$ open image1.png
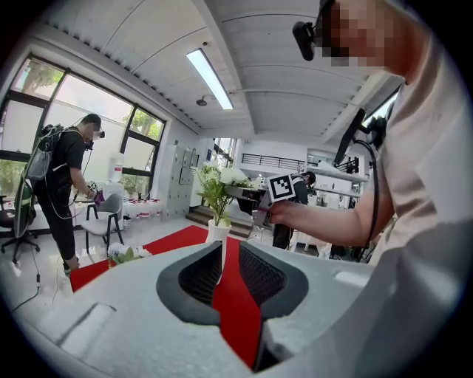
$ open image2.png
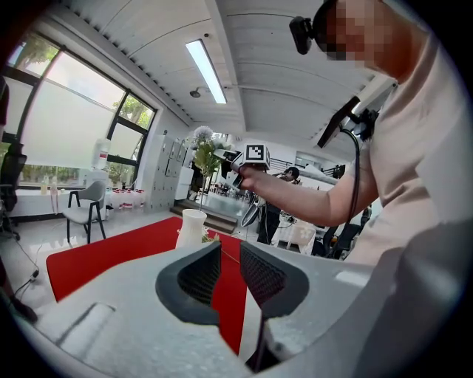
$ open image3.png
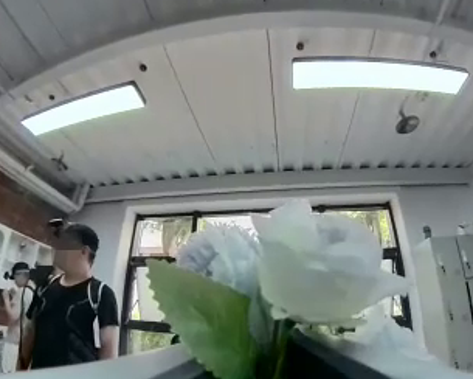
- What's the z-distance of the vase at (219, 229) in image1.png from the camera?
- It's roughly 0.32 metres from the lens.
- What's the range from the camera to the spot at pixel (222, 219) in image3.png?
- The camera is 3.20 metres from the spot at pixel (222, 219) in image3.png.
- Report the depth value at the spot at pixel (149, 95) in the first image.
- Looks like 1.65 metres.
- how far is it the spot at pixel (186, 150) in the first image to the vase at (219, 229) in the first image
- Around 2.89 metres.
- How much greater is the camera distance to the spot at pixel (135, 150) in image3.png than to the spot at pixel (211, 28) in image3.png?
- Estimated 1.35 metres.
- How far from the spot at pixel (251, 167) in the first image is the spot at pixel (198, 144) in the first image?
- I'd say 2.89 metres.
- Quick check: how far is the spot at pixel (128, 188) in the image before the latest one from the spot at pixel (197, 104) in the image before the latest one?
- The distance is about 2.79 metres.
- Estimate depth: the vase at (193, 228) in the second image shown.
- Somewhere near 0.32 metres.
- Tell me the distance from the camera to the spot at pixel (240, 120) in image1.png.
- About 2.82 metres.
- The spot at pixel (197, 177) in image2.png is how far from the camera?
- 3.81 metres or so.
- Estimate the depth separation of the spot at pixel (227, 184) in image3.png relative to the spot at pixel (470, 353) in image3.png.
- Just about 1.82 metres.
